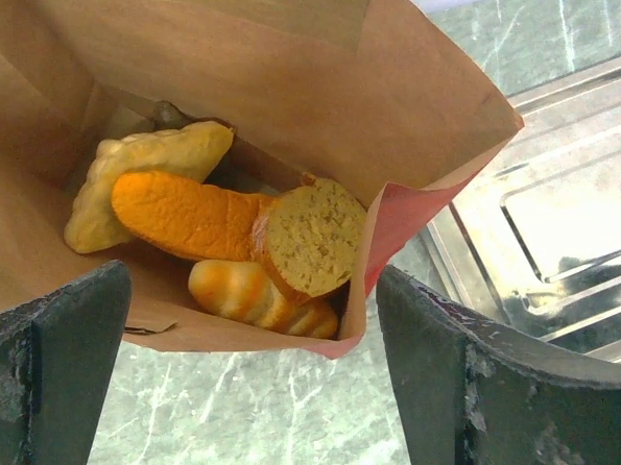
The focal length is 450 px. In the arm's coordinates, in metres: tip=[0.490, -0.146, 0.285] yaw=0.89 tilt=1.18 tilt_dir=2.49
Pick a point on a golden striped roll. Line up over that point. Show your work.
Golden striped roll: at (256, 293)
Spot straight below the gripper: (275, 312)
Gap right in the picture ≈ -0.014 m
Gap up in the picture ≈ 0.012 m
Picture right, in the arm's axes = (cos(yaw), sin(yaw)) = (cos(0.89), sin(0.89)) = (0.629, 0.777)
Picture up, in the arm's axes = (-sin(yaw), cos(yaw)) = (-0.777, 0.629)
Move = gap right × picture right + gap up × picture up = -0.014 × (0.629, 0.777) + 0.012 × (-0.777, 0.629) = (-0.018, -0.003) m
Goal = tip + move = (0.490, -0.146) + (-0.018, -0.003) = (0.472, -0.149) m
Distance to move = √((-0.018)² + (-0.003)²) = 0.018 m
Lined up to begin with (within 0.02 m)? 0.018 < 0.02, so yes
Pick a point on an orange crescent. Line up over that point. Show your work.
Orange crescent: at (184, 216)
Spot straight below the gripper: (275, 312)
Gap right in the picture ≈ -0.065 m
Gap up in the picture ≈ 0.066 m
Picture right, in the arm's axes = (cos(yaw), sin(yaw)) = (cos(0.89), sin(0.89)) = (0.629, 0.777)
Picture up, in the arm's axes = (-sin(yaw), cos(yaw)) = (-0.777, 0.629)
Move = gap right × picture right + gap up × picture up = -0.065 × (0.629, 0.777) + 0.066 × (-0.777, 0.629) = (-0.092, -0.009) m
Goal = tip + move = (0.490, -0.146) + (-0.092, -0.009) = (0.398, -0.155) m
Distance to move = √((-0.092)² + (-0.009)²) = 0.092 m
Lined up to begin with (within 0.02 m)? 0.092 ≥ 0.02, so no
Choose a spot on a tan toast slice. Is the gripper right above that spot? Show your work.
Tan toast slice: at (313, 238)
Spot straight below the gripper: (275, 312)
Gap right in the picture ≈ 0.027 m
Gap up in the picture ≈ 0.051 m
Picture right, in the arm's axes = (cos(yaw), sin(yaw)) = (cos(0.89), sin(0.89)) = (0.629, 0.777)
Picture up, in the arm's axes = (-sin(yaw), cos(yaw)) = (-0.777, 0.629)
Move = gap right × picture right + gap up × picture up = 0.027 × (0.629, 0.777) + 0.051 × (-0.777, 0.629) = (-0.023, 0.053) m
Goal = tip + move = (0.490, -0.146) + (-0.023, 0.053) = (0.467, -0.093) m
Distance to move = √((-0.023)² + 0.053²) = 0.058 m
Lined up (within 0.02 m)? 0.058 ≥ 0.02, so no
